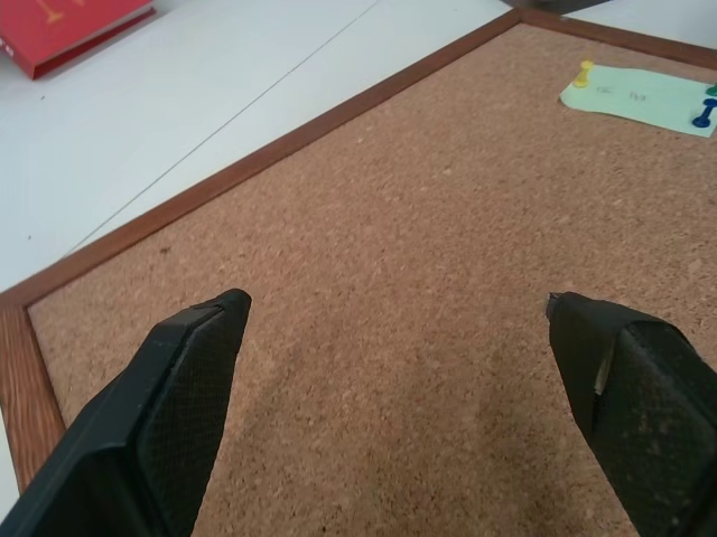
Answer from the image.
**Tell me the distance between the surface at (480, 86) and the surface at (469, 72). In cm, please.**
About 2.1 cm

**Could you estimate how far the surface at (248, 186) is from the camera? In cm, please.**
About 24.6 cm

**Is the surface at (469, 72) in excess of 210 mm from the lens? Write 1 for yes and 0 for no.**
1

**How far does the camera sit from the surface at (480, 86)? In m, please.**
About 0.270 m

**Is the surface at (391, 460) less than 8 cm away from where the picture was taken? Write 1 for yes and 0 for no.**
0

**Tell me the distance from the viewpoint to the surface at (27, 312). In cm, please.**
About 20.8 cm

